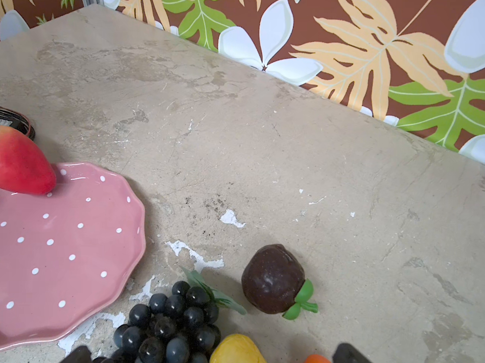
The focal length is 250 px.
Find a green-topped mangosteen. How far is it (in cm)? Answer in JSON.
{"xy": [277, 288], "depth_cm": 21.8}
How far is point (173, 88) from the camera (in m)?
0.447
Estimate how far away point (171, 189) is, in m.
0.329
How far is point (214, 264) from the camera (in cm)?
28.0
